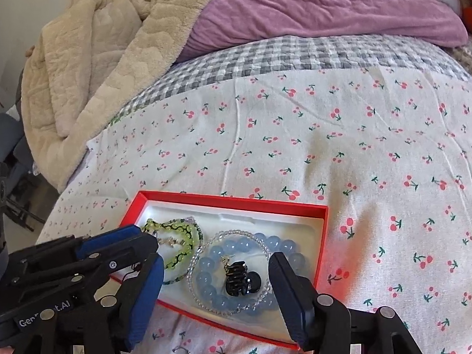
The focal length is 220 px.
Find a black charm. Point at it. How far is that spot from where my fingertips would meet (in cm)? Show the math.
Where the fingertips would meet: at (218, 261), depth: about 12.9 cm
Black charm: at (239, 278), depth: about 14.1 cm
Ahead = object depth - fingertip depth = 14.1 - 12.9 = 1.2 cm
Right of the fingertips: about 1.4 cm
Down from the fingertips: about 1.5 cm
Distance = sqrt(ahead^2 + right^2 + down^2) = sqrt(1.2^2 + 1.4^2 + 1.5^2) = 2.4 cm
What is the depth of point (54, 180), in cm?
58.6
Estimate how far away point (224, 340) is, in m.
0.157
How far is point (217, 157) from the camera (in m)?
0.277
